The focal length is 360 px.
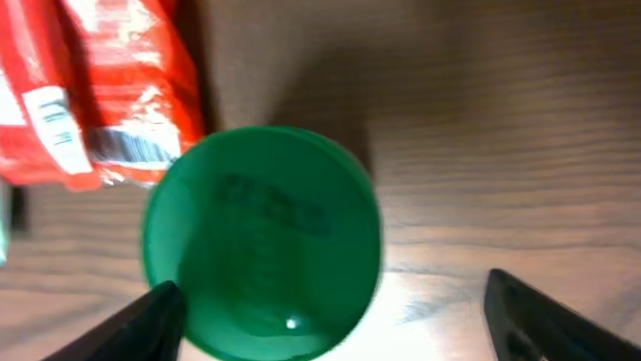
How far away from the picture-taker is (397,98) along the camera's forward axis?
168 mm

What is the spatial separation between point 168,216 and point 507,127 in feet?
0.48

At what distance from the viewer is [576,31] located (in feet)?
0.52

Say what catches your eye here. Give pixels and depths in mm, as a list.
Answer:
- red packet [105,77]: 146 mm

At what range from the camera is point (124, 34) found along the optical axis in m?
0.14

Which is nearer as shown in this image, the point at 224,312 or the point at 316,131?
the point at 224,312

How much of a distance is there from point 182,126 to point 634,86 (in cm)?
19.8

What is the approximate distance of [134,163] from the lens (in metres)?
0.16

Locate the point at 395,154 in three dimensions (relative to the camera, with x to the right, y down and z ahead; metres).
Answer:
(0.035, -0.012, 0.171)

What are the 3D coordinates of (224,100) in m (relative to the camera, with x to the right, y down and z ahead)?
(-0.047, -0.039, 0.177)

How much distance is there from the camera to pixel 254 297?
0.09m

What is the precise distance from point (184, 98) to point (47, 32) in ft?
0.17

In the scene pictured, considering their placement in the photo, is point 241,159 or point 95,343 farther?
point 241,159

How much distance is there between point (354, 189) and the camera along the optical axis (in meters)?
0.09

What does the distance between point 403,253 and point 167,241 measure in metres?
0.11

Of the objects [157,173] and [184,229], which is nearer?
[184,229]

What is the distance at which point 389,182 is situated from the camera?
0.17 meters

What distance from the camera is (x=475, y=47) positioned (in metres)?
0.16
